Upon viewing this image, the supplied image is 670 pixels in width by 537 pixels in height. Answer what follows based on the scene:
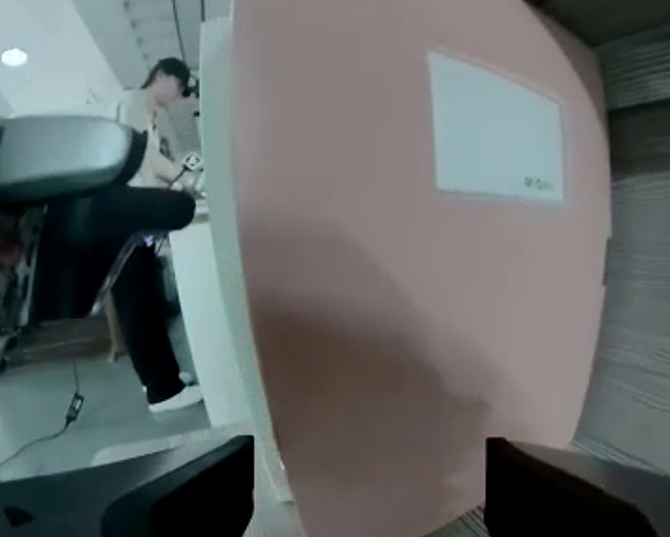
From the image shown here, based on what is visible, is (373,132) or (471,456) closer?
(373,132)

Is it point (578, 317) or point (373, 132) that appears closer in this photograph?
point (373, 132)

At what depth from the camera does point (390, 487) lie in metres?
0.11

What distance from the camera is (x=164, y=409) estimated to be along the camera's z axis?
1087 millimetres

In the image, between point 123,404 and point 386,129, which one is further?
point 123,404

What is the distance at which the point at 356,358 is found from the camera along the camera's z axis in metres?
0.10

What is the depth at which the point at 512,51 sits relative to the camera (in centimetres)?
10.9

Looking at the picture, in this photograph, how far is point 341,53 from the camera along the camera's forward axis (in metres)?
0.09

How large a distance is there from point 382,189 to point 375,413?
85 millimetres

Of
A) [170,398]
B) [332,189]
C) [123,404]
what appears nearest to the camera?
[332,189]

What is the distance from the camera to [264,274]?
0.09 metres

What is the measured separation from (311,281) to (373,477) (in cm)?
9.4

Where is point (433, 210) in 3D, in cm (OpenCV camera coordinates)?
(3.7, -2.3, 10.3)

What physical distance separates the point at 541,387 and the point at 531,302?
0.07 metres

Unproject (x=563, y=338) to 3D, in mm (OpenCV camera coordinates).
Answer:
(149, 43, 148)

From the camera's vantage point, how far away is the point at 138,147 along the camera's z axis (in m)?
0.10

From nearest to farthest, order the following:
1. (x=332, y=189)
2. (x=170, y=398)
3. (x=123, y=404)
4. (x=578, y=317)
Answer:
1. (x=332, y=189)
2. (x=578, y=317)
3. (x=170, y=398)
4. (x=123, y=404)

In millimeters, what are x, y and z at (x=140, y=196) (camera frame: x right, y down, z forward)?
(-113, -43, 150)

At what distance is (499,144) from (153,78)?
12.022ft

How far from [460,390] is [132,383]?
6.239 ft

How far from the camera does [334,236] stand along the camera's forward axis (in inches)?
3.60

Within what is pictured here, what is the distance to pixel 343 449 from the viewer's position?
3.94 inches

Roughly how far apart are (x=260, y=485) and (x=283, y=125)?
0.800ft
